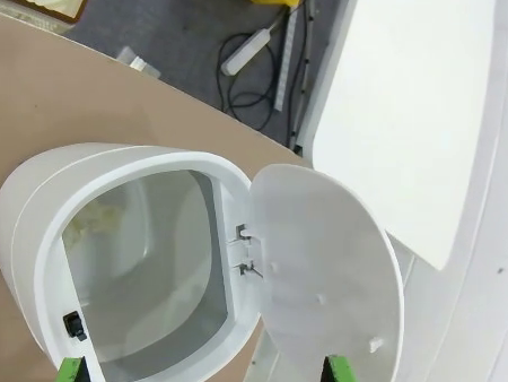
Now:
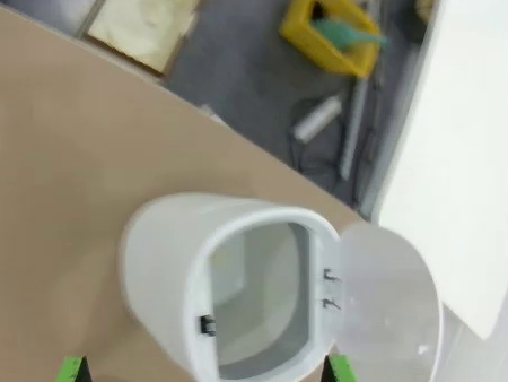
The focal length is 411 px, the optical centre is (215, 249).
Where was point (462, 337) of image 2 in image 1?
[414, 268]
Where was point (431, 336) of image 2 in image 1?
[387, 326]
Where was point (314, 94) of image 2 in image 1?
[244, 27]
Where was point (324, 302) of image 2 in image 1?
[241, 268]
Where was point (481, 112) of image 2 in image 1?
[426, 34]
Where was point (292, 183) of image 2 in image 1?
[203, 119]
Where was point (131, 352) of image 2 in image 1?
[29, 341]
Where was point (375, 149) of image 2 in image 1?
[312, 81]
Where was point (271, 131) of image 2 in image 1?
[199, 69]
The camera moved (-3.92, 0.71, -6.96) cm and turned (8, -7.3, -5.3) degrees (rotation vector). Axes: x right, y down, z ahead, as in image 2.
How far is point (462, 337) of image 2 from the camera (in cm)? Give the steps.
Match in image 1: (414, 268)
Lens distortion: too large to triangulate
Depth: about 121.4 cm
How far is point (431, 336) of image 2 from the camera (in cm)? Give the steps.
Match in image 1: (387, 326)
Lens distortion: too large to triangulate
Depth: about 19.5 cm
